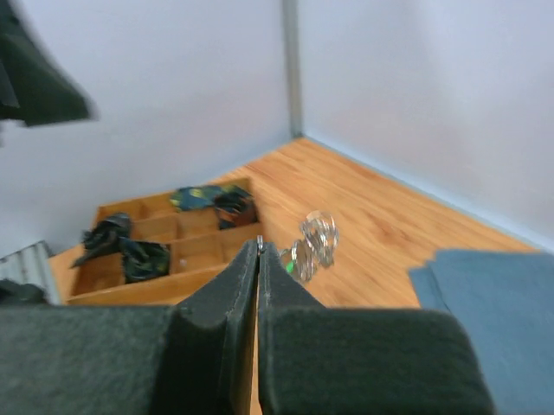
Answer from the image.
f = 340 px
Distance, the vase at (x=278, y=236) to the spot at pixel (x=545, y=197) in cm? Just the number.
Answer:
Vase not visible.
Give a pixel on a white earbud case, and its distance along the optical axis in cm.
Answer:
Not in this picture.
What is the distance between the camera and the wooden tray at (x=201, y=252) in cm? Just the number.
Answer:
65
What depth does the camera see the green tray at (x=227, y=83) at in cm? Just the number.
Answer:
Not in this picture.
